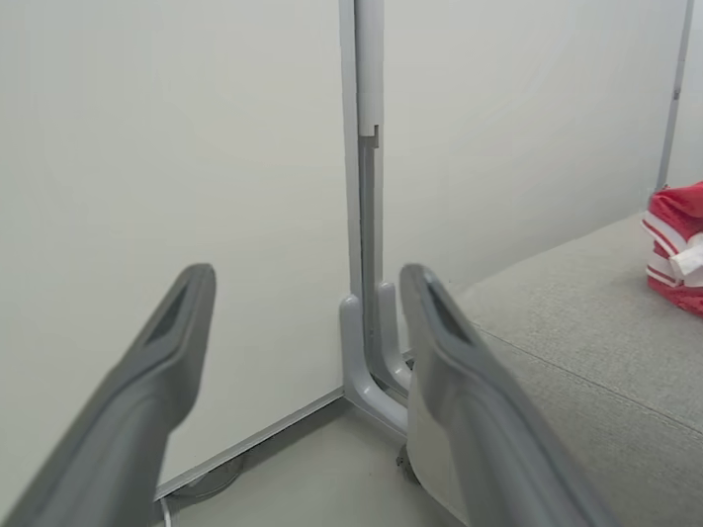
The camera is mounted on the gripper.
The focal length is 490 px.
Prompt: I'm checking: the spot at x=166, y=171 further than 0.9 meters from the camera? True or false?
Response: false

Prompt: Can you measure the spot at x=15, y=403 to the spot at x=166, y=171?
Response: Close to 0.304 meters.

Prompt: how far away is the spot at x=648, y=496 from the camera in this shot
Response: Roughly 0.367 meters from the viewpoint.

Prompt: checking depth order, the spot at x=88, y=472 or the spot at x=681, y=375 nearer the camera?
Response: The spot at x=88, y=472.

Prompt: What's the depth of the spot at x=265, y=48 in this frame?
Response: About 0.578 meters.

